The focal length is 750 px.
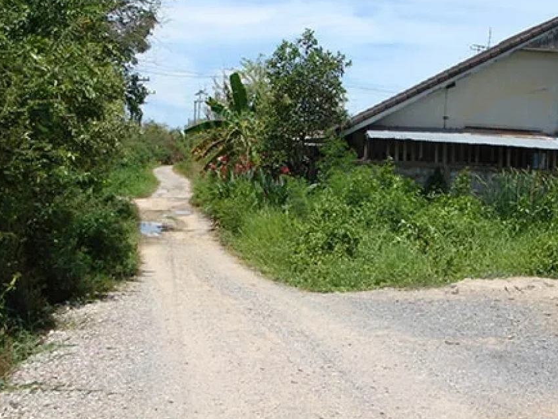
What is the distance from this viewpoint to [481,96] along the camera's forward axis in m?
19.2

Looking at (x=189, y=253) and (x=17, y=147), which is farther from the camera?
(x=189, y=253)

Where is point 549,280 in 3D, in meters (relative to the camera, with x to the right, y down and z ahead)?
(4.46, 1.16, 12.33)

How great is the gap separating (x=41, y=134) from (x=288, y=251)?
23.6 ft

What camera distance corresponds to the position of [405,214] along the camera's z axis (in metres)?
15.0

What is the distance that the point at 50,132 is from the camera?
8.87 metres

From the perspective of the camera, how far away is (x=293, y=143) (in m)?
20.1

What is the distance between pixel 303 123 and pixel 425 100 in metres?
3.12

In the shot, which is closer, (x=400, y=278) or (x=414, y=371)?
(x=414, y=371)

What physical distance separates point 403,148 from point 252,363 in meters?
12.3

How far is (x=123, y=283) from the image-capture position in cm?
1308

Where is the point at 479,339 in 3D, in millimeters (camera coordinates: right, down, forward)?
(2349, 1520, 8750)

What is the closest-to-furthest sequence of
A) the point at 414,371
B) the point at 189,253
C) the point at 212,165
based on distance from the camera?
the point at 414,371 → the point at 189,253 → the point at 212,165

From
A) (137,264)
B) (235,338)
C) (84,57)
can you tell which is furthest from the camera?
(137,264)

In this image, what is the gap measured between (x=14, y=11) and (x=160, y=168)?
4371 cm

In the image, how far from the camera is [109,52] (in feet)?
46.7

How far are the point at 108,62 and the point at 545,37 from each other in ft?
38.0

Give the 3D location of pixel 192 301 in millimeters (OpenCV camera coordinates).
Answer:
(-1293, 1387, 11299)

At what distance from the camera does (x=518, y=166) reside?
1938 cm

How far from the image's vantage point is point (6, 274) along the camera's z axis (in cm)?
866

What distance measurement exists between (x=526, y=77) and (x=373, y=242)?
815cm

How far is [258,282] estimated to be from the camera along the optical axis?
45.2ft

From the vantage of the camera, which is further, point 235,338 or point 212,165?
point 212,165
